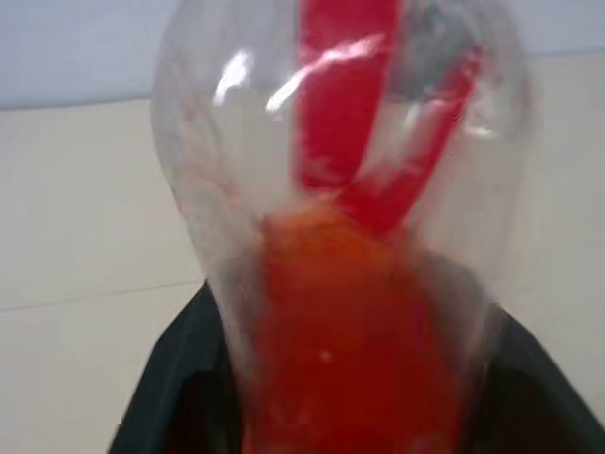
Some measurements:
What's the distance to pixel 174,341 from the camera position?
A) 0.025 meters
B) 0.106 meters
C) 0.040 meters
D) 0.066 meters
D
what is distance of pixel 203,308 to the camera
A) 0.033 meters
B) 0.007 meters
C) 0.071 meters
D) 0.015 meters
C
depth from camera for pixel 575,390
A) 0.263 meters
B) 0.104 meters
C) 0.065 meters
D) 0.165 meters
C
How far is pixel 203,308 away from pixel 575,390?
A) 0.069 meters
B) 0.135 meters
A
